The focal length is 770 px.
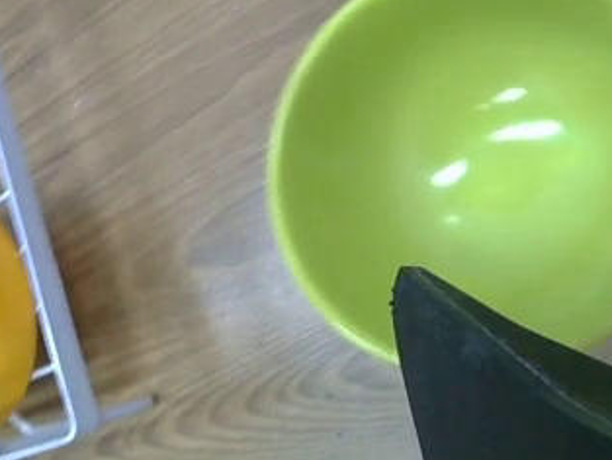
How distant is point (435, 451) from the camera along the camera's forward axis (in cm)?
12.9

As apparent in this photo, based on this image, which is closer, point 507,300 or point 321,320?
point 507,300

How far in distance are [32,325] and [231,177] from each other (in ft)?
0.34

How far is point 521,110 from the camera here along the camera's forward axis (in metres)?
0.23

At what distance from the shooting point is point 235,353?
1.082 ft

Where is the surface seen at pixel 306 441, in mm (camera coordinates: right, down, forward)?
(-1, 85, 317)

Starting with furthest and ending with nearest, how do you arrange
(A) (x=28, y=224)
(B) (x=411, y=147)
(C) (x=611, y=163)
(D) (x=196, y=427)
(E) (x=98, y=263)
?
(E) (x=98, y=263) → (D) (x=196, y=427) → (A) (x=28, y=224) → (B) (x=411, y=147) → (C) (x=611, y=163)

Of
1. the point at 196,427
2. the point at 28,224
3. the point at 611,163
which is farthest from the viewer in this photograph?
the point at 196,427

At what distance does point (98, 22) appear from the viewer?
1.175 feet

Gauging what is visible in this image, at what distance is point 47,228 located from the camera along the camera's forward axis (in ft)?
1.24

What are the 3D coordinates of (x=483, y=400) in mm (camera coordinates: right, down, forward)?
(23, 22, 105)

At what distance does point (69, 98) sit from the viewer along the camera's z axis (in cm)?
36.8

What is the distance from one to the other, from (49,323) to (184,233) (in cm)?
7.2

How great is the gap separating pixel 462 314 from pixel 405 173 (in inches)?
5.21

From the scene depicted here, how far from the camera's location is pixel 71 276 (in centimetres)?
37.1

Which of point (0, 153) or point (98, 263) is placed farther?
point (98, 263)

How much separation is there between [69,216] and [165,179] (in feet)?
0.20

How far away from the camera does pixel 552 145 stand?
22.9cm

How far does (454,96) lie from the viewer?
23.7cm

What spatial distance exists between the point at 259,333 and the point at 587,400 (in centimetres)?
24.4

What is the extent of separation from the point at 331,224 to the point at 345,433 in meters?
0.11

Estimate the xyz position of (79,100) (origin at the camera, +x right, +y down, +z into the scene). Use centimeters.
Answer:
(-11.2, -6.3, 36.5)

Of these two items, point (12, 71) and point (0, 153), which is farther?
point (12, 71)
